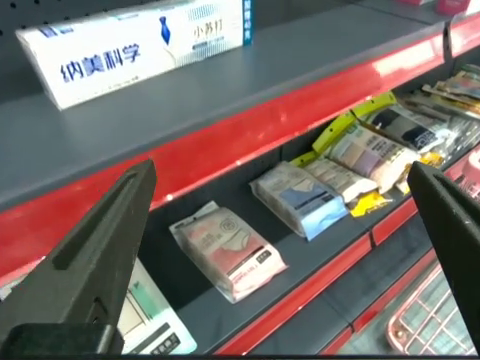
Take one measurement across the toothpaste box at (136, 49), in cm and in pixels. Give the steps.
Physical size ~ 20.2 cm
Endpoints: (36, 70), (252, 26)
Size in the image = sqrt((252 - 36)**2 + (70 - 26)**2) = 220 px
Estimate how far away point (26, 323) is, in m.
0.065
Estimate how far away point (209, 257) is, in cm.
58.2
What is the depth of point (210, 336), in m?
0.522
